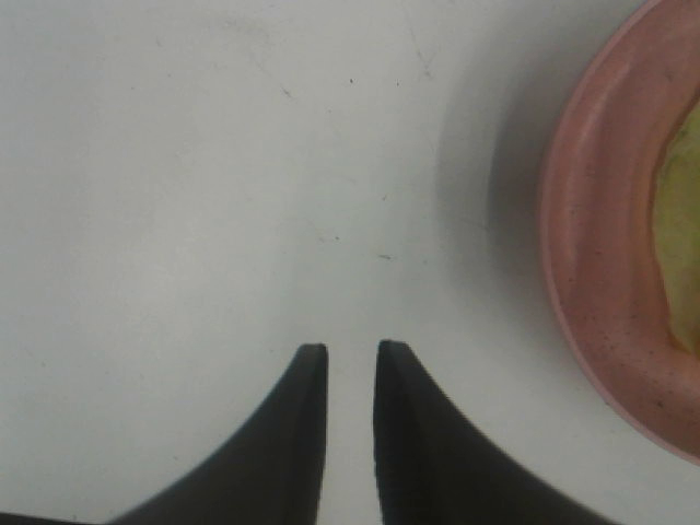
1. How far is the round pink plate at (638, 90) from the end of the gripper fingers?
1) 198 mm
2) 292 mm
1
